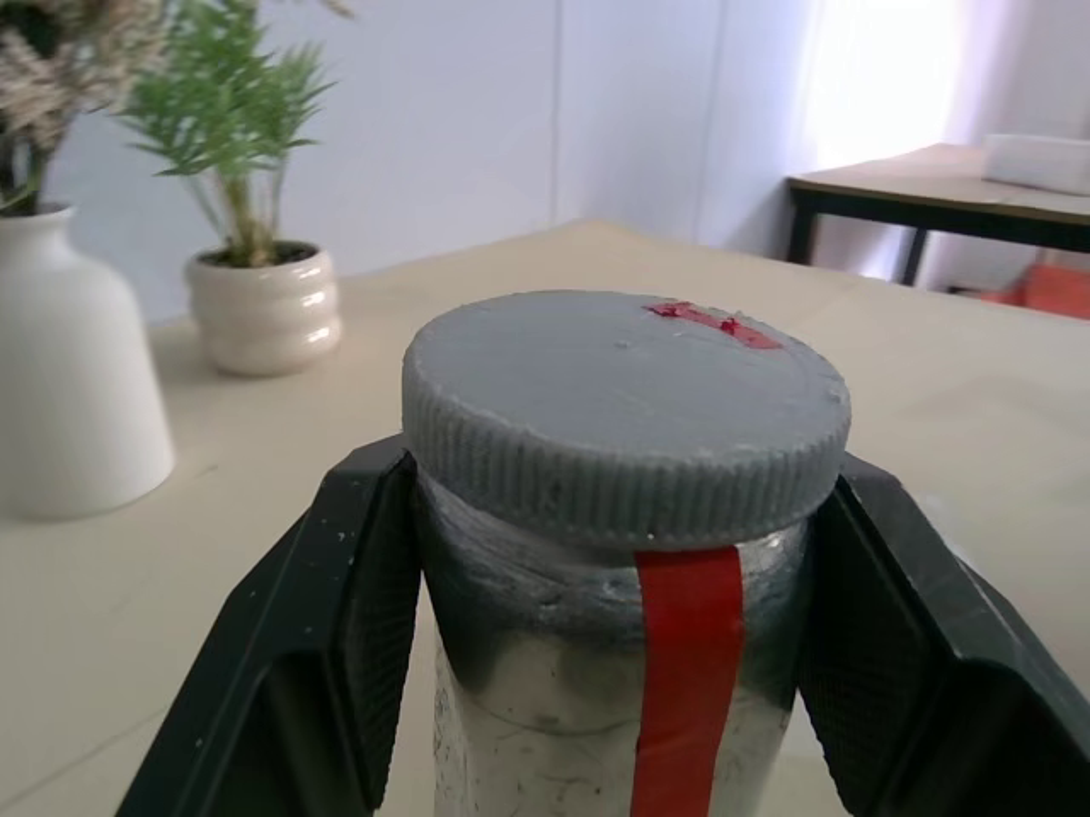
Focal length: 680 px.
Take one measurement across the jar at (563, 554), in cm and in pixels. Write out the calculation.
True size ~ 4.2 cm
Endpoints: (423, 554), (806, 554)
Apparent size = 806 - 423 = 383 px
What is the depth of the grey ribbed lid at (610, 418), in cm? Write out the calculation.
True size ~ 4.5 cm
Endpoints: (403, 395), (844, 444)
Apparent size = sqrt((844 - 403)**2 + (444 - 395)**2) = 444 px
Depth = focal length * true size / apparent size = 680 * 4.5 / 444 = 6.9 cm
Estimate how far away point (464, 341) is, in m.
0.078
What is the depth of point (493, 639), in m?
0.071
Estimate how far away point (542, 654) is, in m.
0.068
